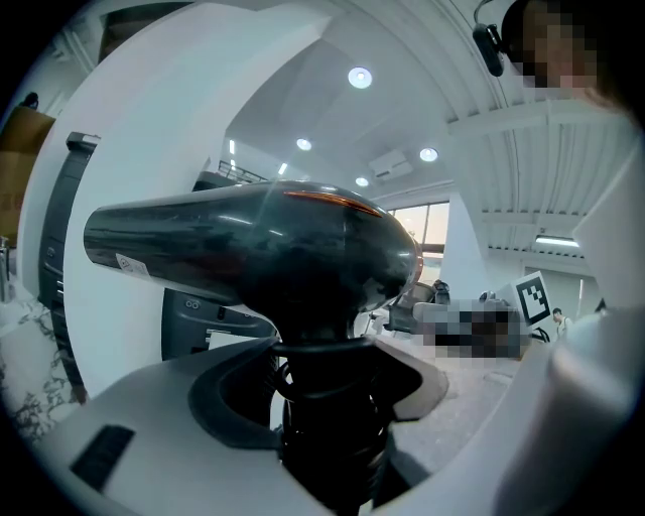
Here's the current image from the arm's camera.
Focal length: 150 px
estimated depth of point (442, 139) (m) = 3.09
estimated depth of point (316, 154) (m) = 5.13
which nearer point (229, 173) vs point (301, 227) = point (301, 227)
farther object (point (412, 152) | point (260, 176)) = point (260, 176)
